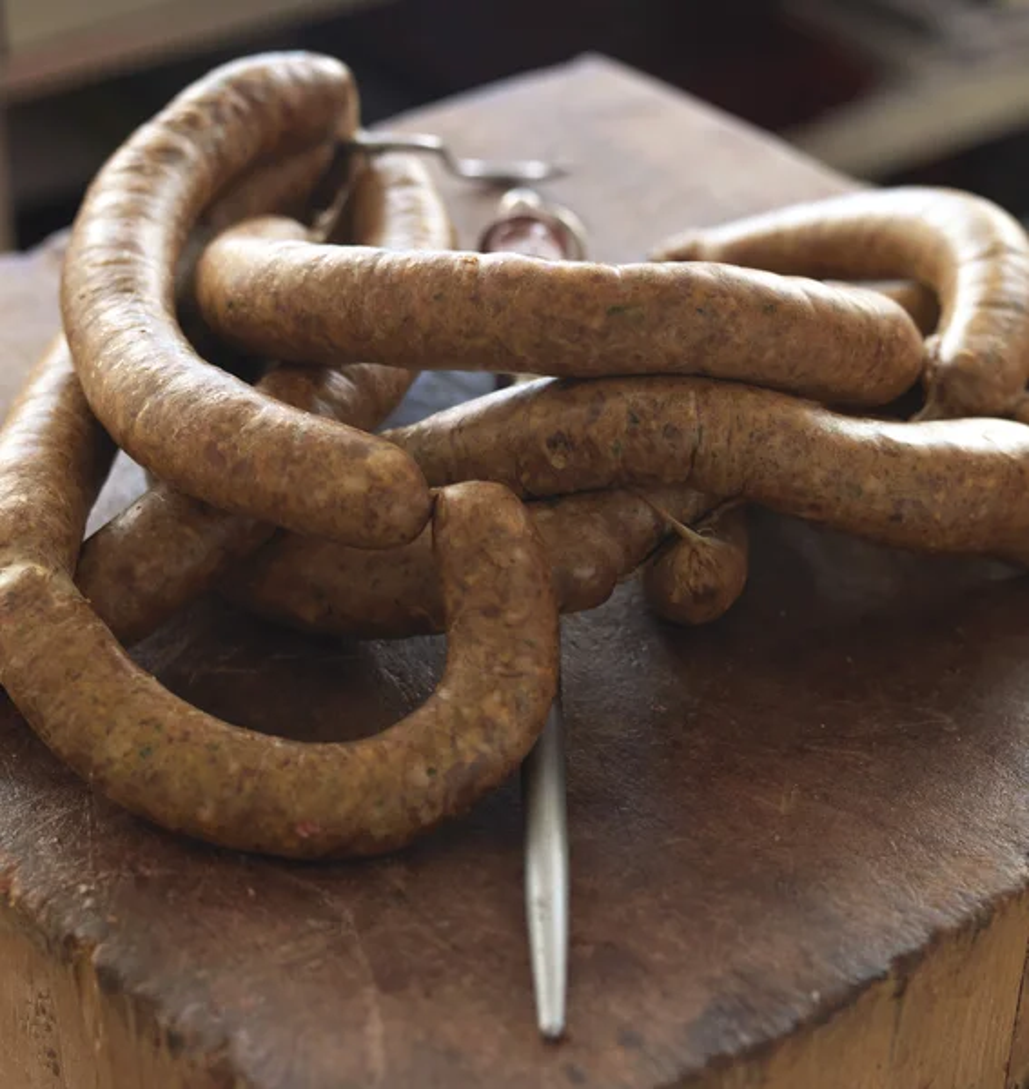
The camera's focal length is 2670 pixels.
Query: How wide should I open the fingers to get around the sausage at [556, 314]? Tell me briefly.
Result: Looks like 2.4 centimetres.
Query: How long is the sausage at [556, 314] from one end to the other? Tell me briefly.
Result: About 16.0 centimetres, I think.
